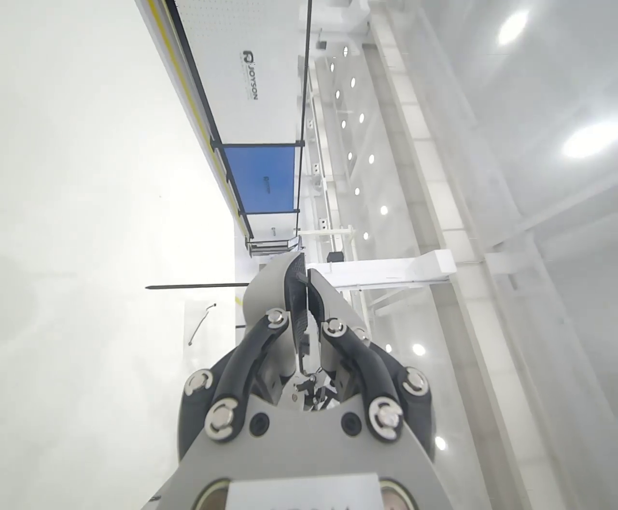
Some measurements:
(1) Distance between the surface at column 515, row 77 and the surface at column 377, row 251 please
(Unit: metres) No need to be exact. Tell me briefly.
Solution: Roughly 3.2 m in a straight line.
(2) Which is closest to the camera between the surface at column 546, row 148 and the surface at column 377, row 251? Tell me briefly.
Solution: The surface at column 546, row 148, I think.
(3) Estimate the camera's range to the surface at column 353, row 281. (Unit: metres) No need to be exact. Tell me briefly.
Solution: Estimated at 4.0 m.
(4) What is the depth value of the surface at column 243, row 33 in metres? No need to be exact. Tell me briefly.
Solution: Approximately 1.4 m.
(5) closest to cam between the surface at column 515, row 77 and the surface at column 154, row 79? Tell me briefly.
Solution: The surface at column 154, row 79.
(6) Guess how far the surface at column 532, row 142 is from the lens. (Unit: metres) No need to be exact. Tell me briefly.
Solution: That's 2.2 m.
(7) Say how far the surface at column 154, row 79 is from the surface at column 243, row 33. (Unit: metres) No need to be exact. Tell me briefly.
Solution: About 1.7 m apart.
